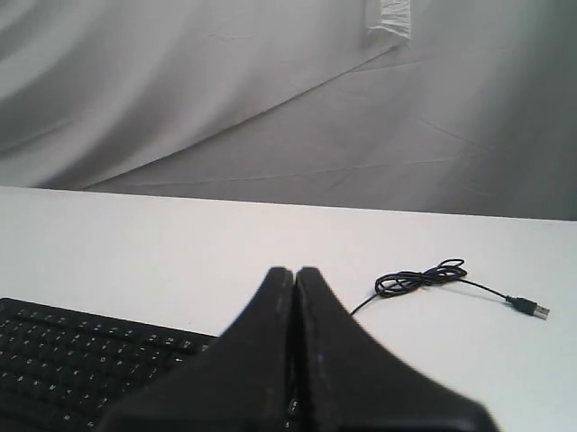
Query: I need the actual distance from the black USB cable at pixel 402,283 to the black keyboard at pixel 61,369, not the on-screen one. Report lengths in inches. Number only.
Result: 14.2
